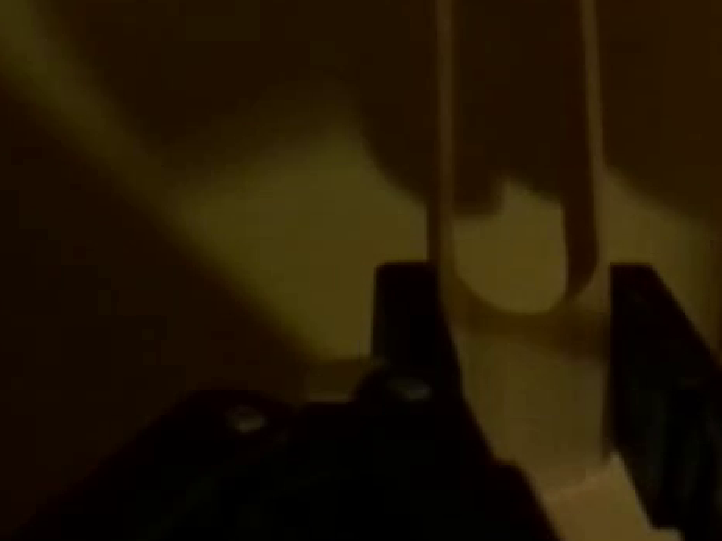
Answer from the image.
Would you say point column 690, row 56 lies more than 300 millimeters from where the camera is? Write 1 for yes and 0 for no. 0
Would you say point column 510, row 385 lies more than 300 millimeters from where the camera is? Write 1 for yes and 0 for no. 0
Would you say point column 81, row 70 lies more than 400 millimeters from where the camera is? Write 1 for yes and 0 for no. 0
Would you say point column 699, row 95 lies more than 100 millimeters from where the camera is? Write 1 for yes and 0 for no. 1
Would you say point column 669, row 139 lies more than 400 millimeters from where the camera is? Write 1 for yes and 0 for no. 0
